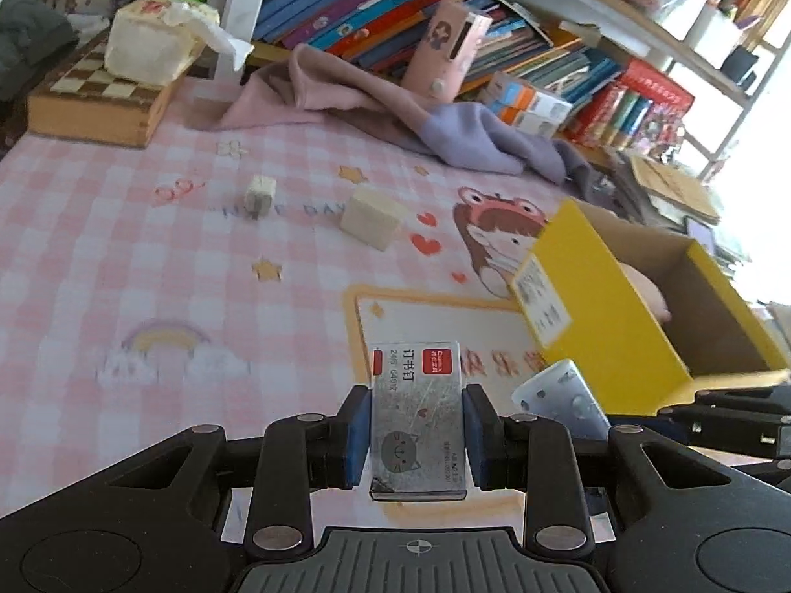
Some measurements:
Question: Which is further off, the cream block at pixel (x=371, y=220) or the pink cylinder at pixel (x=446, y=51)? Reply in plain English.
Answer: Between the cream block at pixel (x=371, y=220) and the pink cylinder at pixel (x=446, y=51), the one lying at greater depth is the pink cylinder.

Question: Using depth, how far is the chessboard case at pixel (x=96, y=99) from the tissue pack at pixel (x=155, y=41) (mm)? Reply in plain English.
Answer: The distance separating the chessboard case at pixel (x=96, y=99) and the tissue pack at pixel (x=155, y=41) is roughly 84 mm.

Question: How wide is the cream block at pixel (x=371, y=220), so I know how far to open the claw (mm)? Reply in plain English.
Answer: The width across the cream block at pixel (x=371, y=220) works out to 57 mm.

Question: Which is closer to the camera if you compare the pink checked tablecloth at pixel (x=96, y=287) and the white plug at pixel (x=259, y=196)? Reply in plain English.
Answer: Of the two, the pink checked tablecloth at pixel (x=96, y=287) and the white plug at pixel (x=259, y=196), the one nearest the camera is the pink checked tablecloth.

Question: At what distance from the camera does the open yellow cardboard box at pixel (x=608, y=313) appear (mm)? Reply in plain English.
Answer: The open yellow cardboard box at pixel (x=608, y=313) lies at roughly 380 mm from the camera.

